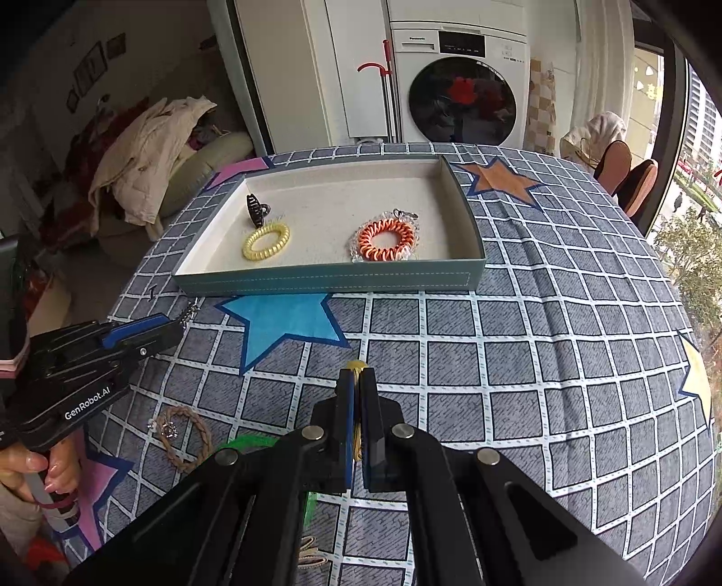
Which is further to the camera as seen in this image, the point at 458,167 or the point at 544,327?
the point at 458,167

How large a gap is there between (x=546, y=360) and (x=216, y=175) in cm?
62.1

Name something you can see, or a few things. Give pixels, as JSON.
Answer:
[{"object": "braided tan bracelet", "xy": [185, 437]}]

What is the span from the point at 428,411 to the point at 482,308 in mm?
95

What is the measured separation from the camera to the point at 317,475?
67 mm

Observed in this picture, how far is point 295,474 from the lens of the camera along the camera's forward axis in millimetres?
60

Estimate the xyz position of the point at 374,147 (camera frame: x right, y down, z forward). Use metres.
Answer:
(0.038, -0.283, 0.429)

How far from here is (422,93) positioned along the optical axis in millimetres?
913

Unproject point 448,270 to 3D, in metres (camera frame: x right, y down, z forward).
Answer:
(0.072, -0.028, 0.200)

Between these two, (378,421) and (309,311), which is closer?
(378,421)

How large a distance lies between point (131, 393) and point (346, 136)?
4.437 feet

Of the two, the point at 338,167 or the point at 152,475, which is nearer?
the point at 152,475

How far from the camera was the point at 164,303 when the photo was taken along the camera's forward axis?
0.874 feet

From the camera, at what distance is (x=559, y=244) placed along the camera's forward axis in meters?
0.239

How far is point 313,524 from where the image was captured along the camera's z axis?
0.420 feet

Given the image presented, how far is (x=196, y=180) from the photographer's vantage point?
80.2cm

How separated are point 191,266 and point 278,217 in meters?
0.121

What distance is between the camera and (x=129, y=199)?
76.2cm
